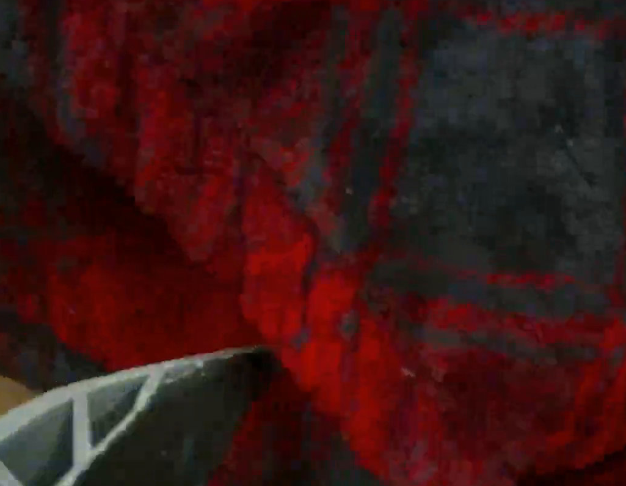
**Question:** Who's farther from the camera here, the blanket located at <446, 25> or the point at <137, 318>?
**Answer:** point at <137, 318>

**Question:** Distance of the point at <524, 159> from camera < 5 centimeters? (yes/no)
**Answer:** no

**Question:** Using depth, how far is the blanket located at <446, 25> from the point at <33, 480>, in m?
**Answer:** 0.083

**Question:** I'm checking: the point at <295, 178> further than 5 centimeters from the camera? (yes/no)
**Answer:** yes

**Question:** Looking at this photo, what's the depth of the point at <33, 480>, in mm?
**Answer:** 79

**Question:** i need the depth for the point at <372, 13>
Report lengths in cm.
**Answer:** 8.6

